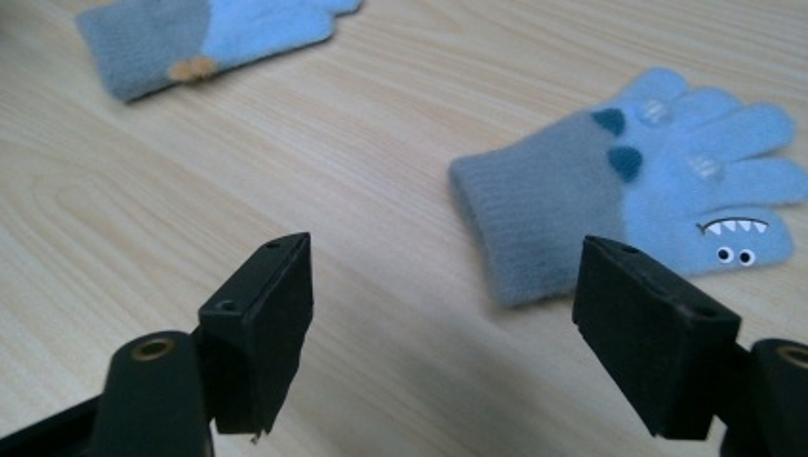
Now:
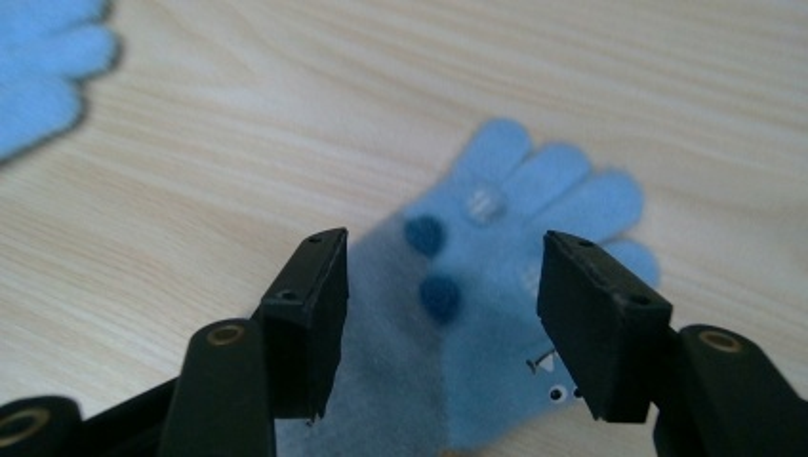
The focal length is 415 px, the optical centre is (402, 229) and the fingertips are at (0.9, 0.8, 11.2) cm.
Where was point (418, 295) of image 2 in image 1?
[606, 159]
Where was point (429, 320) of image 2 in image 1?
[615, 178]
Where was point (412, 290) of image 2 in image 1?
[601, 155]
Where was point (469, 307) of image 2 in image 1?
[645, 176]
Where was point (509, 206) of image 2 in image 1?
[675, 117]
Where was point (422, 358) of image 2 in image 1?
[606, 207]
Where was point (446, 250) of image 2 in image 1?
[626, 136]
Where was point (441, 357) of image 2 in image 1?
[622, 208]
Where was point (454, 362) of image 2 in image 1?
[634, 213]
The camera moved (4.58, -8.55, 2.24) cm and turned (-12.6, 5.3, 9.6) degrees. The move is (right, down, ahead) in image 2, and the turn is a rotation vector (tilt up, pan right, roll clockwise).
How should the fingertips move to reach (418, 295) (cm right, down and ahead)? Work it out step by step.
In image 1: (606, 159)
Lens distortion: small
Corrected for the turn = (606, 159) rotated by (12.6, -5.3, -9.6) degrees = (550, 33)
Parallax in y = 33 - 295 = -262 px
Pixels from centre = 33 - 229 = -196 px
Depth = (focal length × move down - pixels from centre × move ahead) / parallax = (415 × (-8.55) - (-196) × 2.24) / (-262) = (-3548.25 - (-439.04)) / (-262) = -3109.21 / (-262) = 11.9 cm
Right of the camera = (x - centre x) × depth / focal length = (418 - 402) × 11.9 / 415 = 0.5 cm
Down from the camera = (y - centre y) × depth / focal length = (295 - 229) × 11.9 / 415 = 1.9 cm
Offset = (right, down, depth) - fingertips = (0.5, 1.9, 11.9) - (0.9, 0.8, 11.2) = (-0.4, 1.1, 0.7) cm
Would the fingertips close on that exact spot? maybe
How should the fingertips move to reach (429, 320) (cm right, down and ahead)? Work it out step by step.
In image 1: (615, 178)
Lens distortion: small
Corrected for the turn = (615, 178) rotated by (12.6, -5.3, -9.6) degrees = (561, 53)
Parallax in y = 53 - 320 = -267 px
Pixels from centre = 53 - 229 = -176 px
Depth = (focal length × move down - pixels from centre × move ahead) / parallax = (415 × (-8.55) - (-176) × 2.24) / (-267) = (-3548.25 - (-394.24)) / (-267) = -3154.01 / (-267) = 11.8 cm
Right of the camera = (x - centre x) × depth / focal length = (429 - 402) × 11.8 / 415 = 0.8 cm
Down from the camera = (y - centre y) × depth / focal length = (320 - 229) × 11.8 / 415 = 2.6 cm
Offset = (right, down, depth) - fingertips = (0.8, 2.6, 11.8) - (0.9, 0.8, 11.2) = (-0.1, 1.8, 0.6) cm
Would the fingertips close on that exact spot? no
